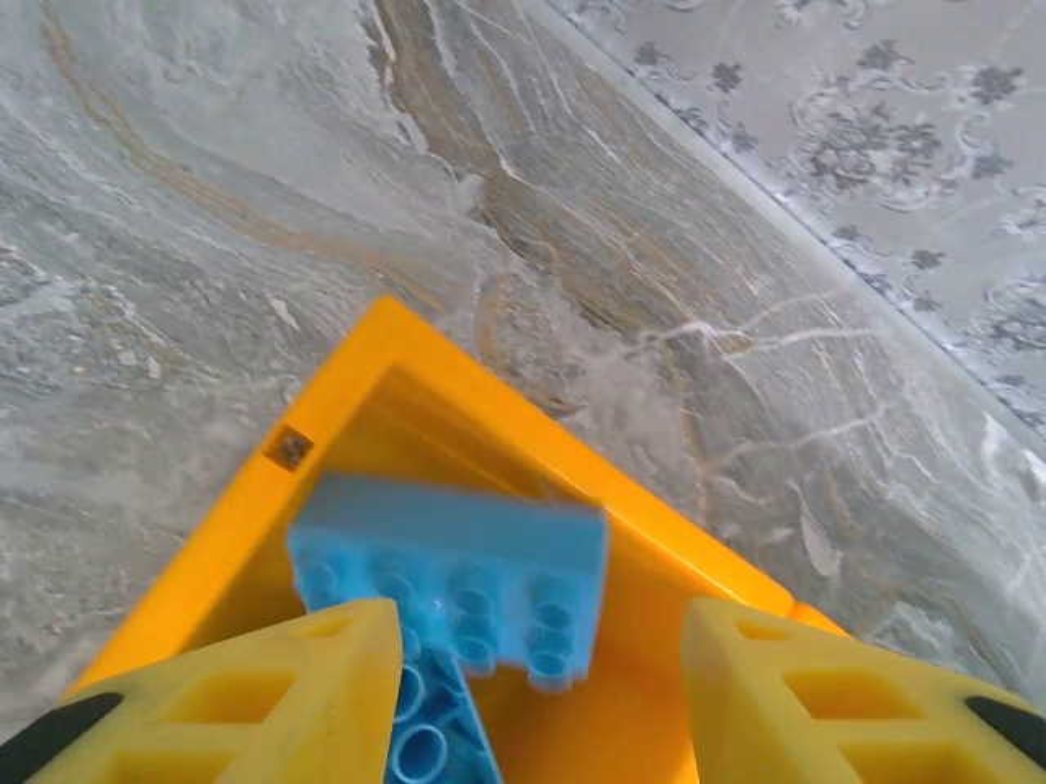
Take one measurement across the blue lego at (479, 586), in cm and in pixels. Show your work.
Actual size ≈ 5.9 cm
Edges: (295, 562), (601, 603)
Size in the image = √((601 - 295)² + (603 - 562)²) = 309 px
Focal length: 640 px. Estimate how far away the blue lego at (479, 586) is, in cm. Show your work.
Distance from the camera = focal length × actual size / size in the image = 640 × 5.9 / 309 = 12.2 cm
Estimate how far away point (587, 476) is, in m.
0.138
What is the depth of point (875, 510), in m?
0.264
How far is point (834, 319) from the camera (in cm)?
27.0
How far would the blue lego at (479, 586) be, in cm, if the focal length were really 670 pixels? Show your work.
Distance from the camera = focal length × actual size / size in the image = 670 × 5.9 / 309 = 12.8 cm
